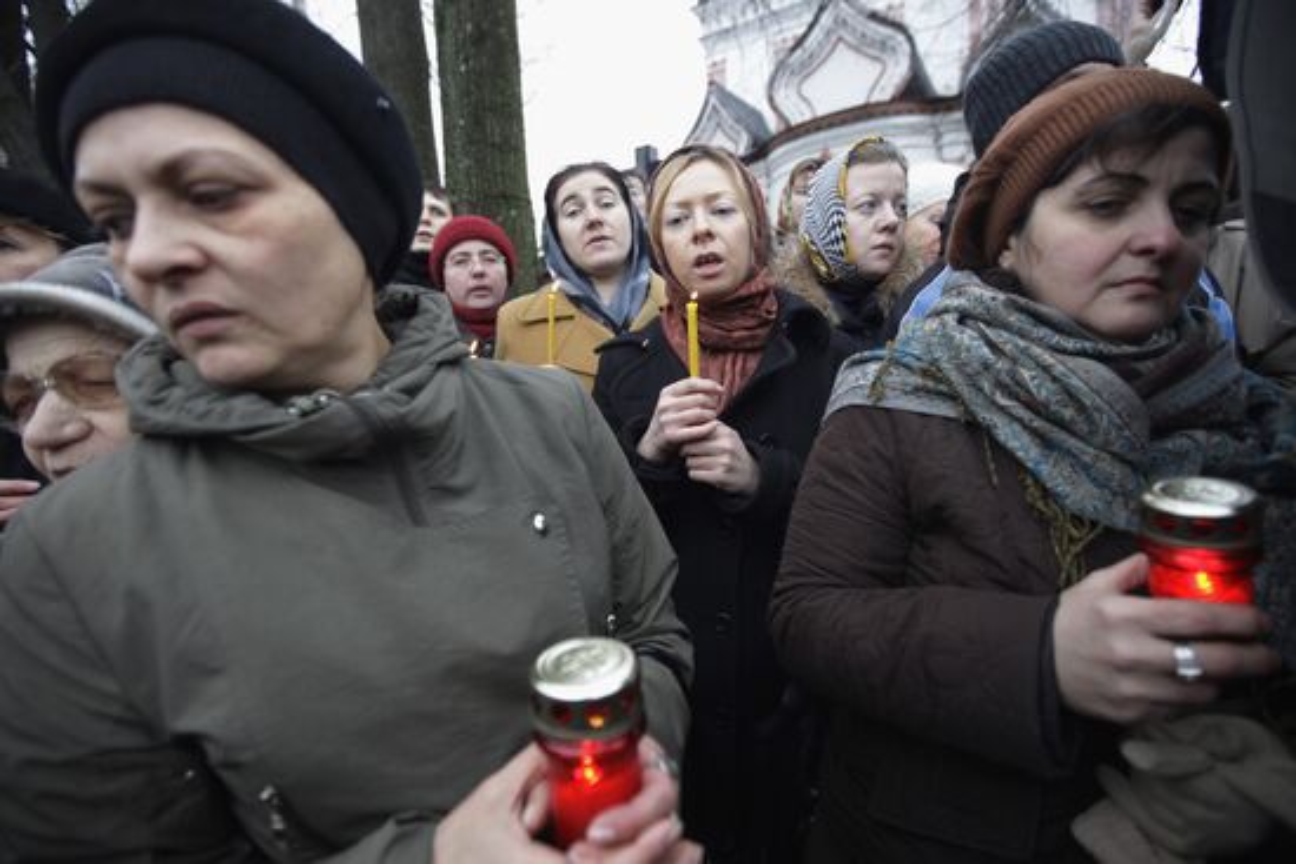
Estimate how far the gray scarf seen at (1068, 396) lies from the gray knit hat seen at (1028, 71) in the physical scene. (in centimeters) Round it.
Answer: 66 centimeters
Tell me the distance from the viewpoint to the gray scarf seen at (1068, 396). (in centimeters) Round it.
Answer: 77 centimeters
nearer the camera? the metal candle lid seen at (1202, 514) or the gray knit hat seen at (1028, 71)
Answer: The metal candle lid
